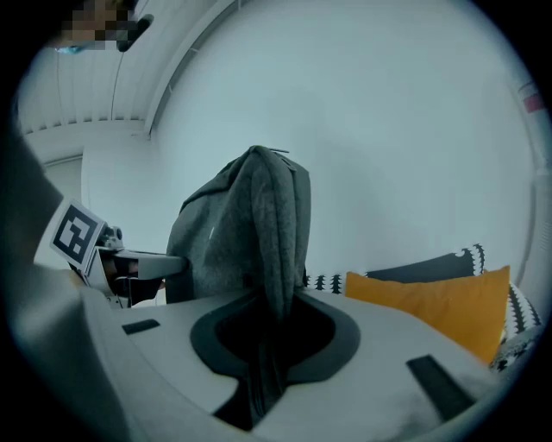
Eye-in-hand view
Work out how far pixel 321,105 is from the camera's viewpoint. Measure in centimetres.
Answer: 36.0
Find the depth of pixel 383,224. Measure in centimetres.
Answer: 36.2
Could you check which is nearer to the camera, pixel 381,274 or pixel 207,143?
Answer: pixel 381,274
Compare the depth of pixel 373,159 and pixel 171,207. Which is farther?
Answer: pixel 171,207
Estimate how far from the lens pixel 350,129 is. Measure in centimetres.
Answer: 34.1
